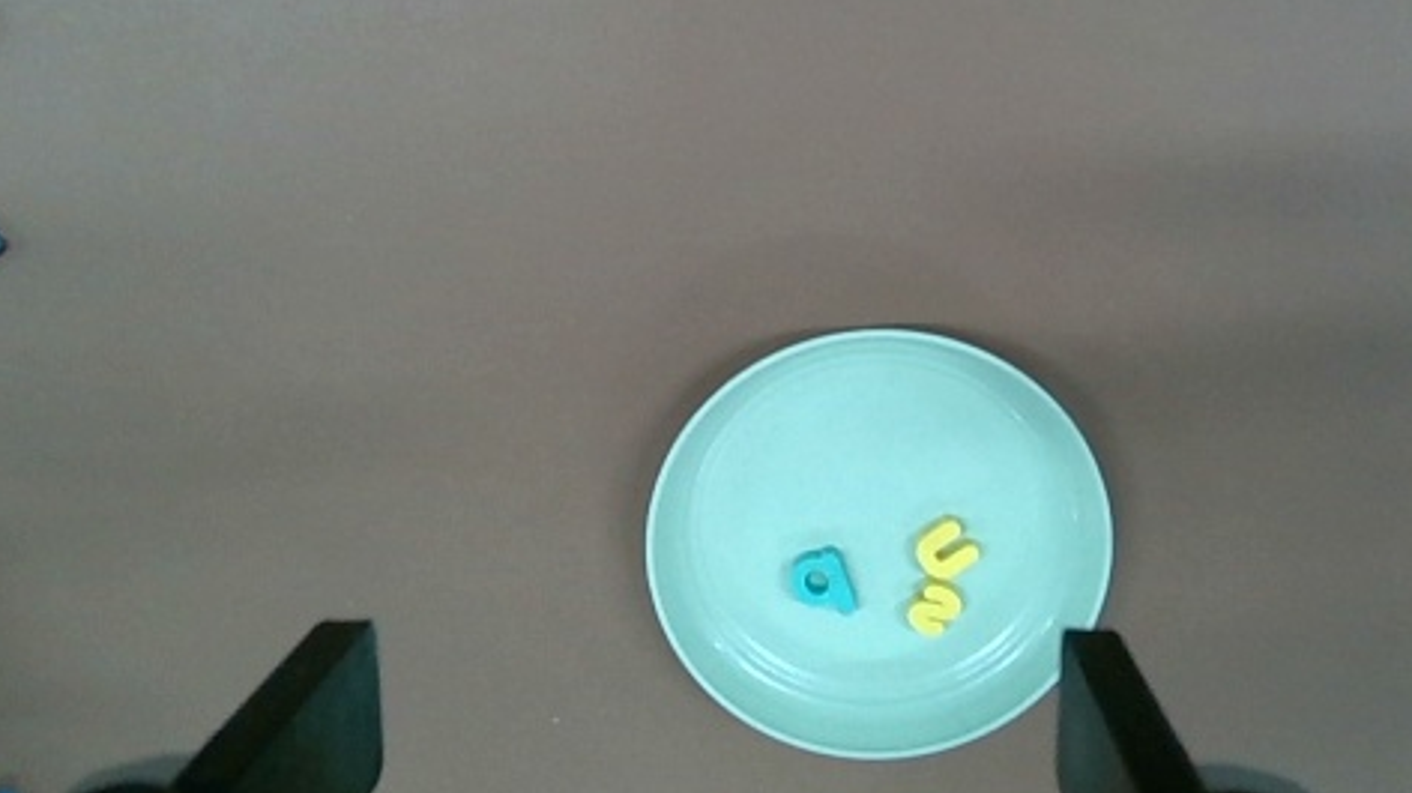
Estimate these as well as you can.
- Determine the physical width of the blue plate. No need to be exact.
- 8 inches
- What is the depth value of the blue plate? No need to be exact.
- 20 inches
